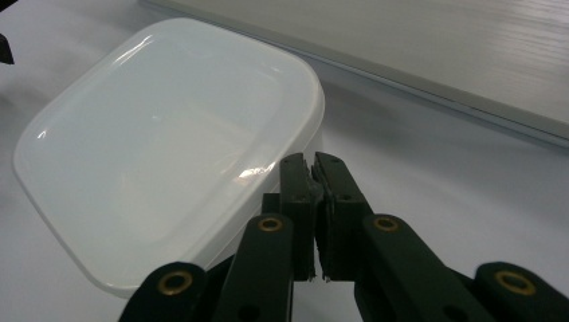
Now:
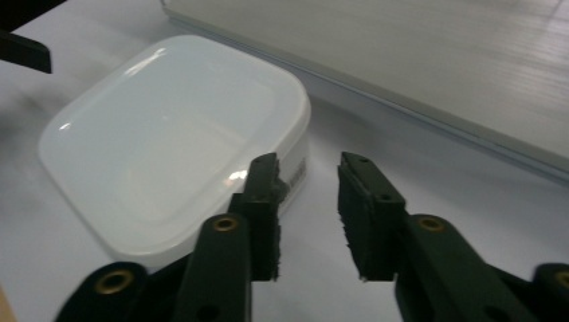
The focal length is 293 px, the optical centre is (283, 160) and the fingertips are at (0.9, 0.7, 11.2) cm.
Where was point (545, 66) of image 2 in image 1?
[524, 21]
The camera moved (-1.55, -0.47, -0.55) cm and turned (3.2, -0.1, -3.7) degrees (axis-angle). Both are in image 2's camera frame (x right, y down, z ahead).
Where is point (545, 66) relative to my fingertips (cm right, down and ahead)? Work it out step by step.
Match in image 1: (524, 21)
Lens distortion: small
Corrected for the turn = (524, 21) rotated by (-3.2, 0.1, 3.7) degrees = (527, 56)
Shift in x = 527 - 545 = -18 px
Pixels from centre = 527 - 283 = 244 px
Depth = (focal length × move right - pixels from centre × move ahead) / shift = (293 × (-1.55) - 244 × (-0.55)) / (-18) = (-454.15 - (-134.2)) / (-18) = -319.95 / (-18) = 17.8 cm
Right of the camera ≈ 16.1 cm
Down from the camera ≈ -5.8 cm
Offset = (right, down, depth) - fingertips = (16.1, -5.8, 17.8) - (0.9, 0.7, 11.2) = (15.2, -6.5, 6.6) cm
Between the fingers? no
